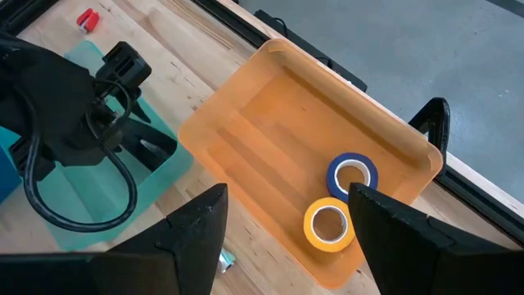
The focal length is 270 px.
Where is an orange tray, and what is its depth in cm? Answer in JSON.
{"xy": [262, 131], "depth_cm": 38.3}
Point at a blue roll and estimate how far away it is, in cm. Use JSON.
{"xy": [352, 174], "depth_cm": 34.6}
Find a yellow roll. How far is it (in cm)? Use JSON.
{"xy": [330, 224], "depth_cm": 33.1}
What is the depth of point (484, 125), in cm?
116.0
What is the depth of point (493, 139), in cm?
113.7
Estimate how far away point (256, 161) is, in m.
0.372
